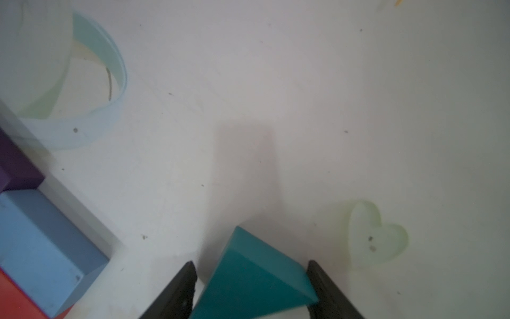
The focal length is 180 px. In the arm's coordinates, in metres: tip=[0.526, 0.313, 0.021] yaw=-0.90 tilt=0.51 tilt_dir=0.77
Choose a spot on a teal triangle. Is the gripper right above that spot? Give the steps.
Teal triangle: pixel (259, 284)
Where the gripper would land: (251, 268)
Gap right in the image ≈ 0.004 m
Gap up in the image ≈ 0.005 m (measured in the arm's xy plane; from this camera angle, the point appears below the landing spot)
Image right, in the arm's axes = (cos(yaw), sin(yaw)) = (cos(-0.90), sin(-0.90)) = (0.622, -0.783)
Image up, in the arm's axes = (-sin(yaw), cos(yaw)) = (0.783, 0.622)
Move = gap right × image right + gap up × image up = 0.004 × (0.622, -0.783) + 0.005 × (0.783, 0.622) = (0.006, 0.000) m
Target = tip + move = (0.526, 0.313) + (0.006, 0.000) = (0.532, 0.313) m
Distance to move = √(0.006² + 0.000²) = 0.006 m
Lined up (within 0.02 m)? 0.006 < 0.02, so yes
